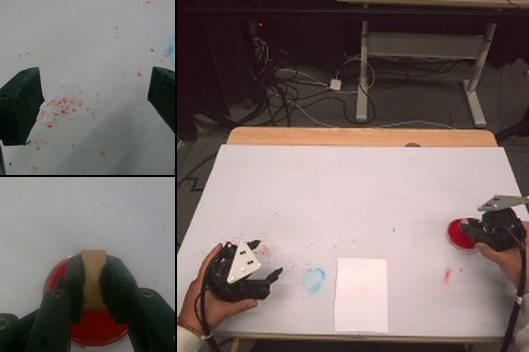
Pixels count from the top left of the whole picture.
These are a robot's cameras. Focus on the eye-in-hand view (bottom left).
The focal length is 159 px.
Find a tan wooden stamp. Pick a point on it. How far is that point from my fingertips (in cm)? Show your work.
Where the fingertips would meet: at (92, 276), depth ≈ 11.2 cm
Tan wooden stamp: at (93, 277), depth ≈ 9.9 cm
Forward = object depth − fingertip depth = 9.9 − 11.2 = -1.3 cm
Right of the fingertips ≈ 0.0 cm
Down from the fingertips ≈ -0.1 cm
Total distance = √(forward² + right² + down²) = √((-1.3)² + 0.0² + (-0.1)²) = 1.3 cm
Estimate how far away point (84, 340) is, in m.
0.112
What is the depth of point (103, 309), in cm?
9.6
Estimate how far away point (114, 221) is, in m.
0.179
